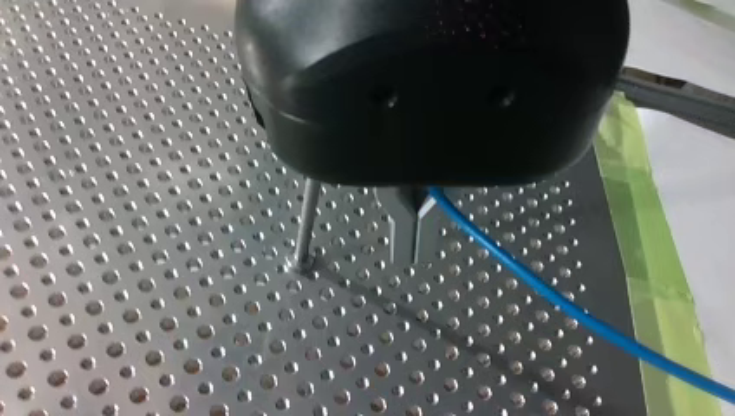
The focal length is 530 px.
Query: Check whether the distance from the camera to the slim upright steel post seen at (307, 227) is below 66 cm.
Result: Yep
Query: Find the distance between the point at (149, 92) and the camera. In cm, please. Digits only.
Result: 39.3
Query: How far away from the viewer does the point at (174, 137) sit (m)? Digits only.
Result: 0.372
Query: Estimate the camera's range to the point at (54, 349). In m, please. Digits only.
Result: 0.270
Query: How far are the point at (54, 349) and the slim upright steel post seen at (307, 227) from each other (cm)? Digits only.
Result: 14.3
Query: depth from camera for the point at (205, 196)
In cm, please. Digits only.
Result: 34.8
